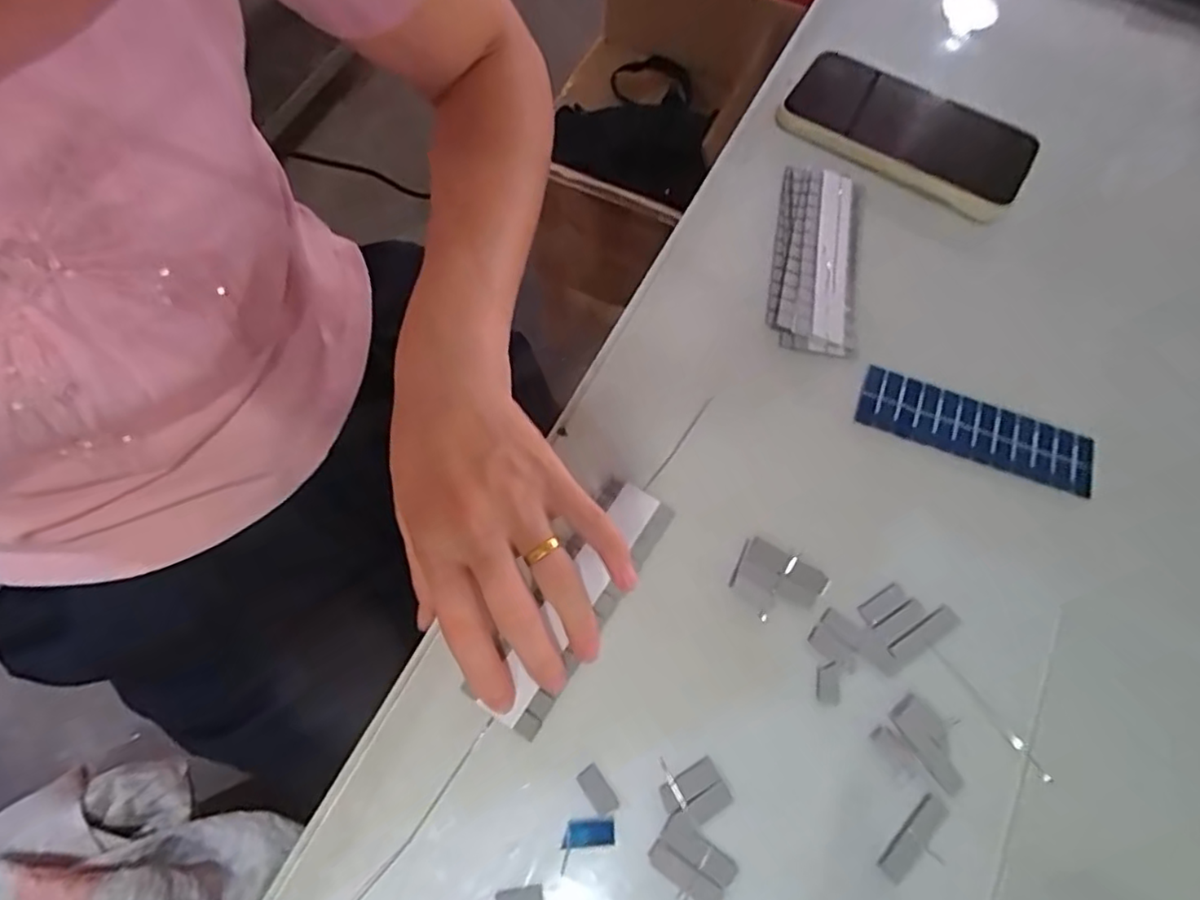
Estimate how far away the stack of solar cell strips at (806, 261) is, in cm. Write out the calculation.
Edges: (816, 169), (810, 353)
Physical span ≈ 11.0 cm
Apparent span = sqrt((816 - 810)^2 + (353 - 169)^2) = 184 px
Focal length ≈ 640 px
Distance from the camera = focal length * physical span / apparent span = 640 * 11.0 / 184 = 38.3 cm
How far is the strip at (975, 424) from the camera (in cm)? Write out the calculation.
Edges: (859, 391), (1093, 469)
Physical span ≈ 13.4 cm
Apparent span = sqrt((1093 - 859)^2 + (469 - 391)^2) = 247 px
Distance from the camera = focal length * physical span / apparent span = 640 * 13.4 / 247 = 34.7 cm
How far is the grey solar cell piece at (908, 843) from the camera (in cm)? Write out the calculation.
Edges: (941, 799), (886, 876)
Physical span ≈ 4.0 cm
Apparent span = sqrt((941 - 886)^2 + (876 - 799)^2) = 95 px
Distance from the camera = focal length * physical span / apparent span = 640 * 4.0 / 95 = 26.9 cm
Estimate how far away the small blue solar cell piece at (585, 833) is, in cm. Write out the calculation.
Edges: (562, 838), (615, 833)
Physical span ≈ 2.2 cm
Apparent span = sqrt((615 - 562)^2 + (838 - 833)^2) = 53 px
Distance from the camera = focal length * physical span / apparent span = 640 * 2.2 / 53 = 26.6 cm
